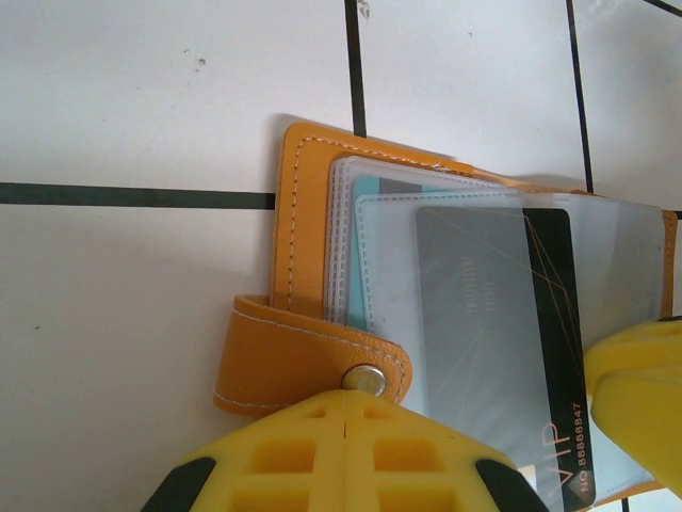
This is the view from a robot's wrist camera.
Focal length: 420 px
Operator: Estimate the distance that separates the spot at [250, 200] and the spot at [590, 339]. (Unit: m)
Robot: It's about 0.108 m.
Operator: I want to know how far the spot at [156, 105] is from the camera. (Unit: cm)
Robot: 9.0 cm, roughly.
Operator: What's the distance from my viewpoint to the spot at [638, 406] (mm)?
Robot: Close to 99 mm.
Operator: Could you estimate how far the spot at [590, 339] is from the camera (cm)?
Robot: I'd say 12.6 cm.
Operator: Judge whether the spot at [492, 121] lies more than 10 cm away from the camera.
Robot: Yes.
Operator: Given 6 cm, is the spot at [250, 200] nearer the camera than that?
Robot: No.
